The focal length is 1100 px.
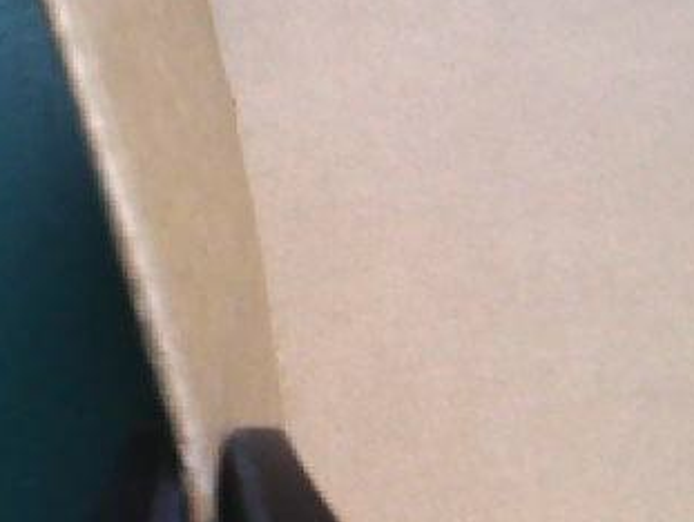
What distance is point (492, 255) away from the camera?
0.712 ft

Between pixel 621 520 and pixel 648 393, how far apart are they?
1.01 inches

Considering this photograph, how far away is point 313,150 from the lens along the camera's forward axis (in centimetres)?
20.8

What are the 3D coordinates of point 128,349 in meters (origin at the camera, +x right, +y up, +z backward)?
(-0.043, -0.018, -0.217)

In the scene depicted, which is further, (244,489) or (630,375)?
(630,375)

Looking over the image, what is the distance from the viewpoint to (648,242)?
0.222 meters

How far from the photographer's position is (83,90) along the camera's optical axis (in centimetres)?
9.4

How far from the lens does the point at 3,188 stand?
0.682 feet

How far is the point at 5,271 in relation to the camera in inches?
8.27

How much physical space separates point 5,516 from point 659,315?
0.134 meters

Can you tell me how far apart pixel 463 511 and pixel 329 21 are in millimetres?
99

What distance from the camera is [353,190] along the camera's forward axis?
21.1cm

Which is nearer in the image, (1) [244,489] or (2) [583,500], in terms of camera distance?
(1) [244,489]

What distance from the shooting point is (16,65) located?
0.675ft

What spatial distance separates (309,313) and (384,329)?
0.049ft

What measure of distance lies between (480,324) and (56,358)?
0.083 m

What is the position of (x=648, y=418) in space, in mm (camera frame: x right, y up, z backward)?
(58, -30, -227)

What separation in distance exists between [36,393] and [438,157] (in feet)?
0.299

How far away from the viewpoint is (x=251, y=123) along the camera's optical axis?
0.674ft

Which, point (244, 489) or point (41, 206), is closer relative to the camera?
point (244, 489)

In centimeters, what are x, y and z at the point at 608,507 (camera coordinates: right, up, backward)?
(5.0, -4.8, -22.8)
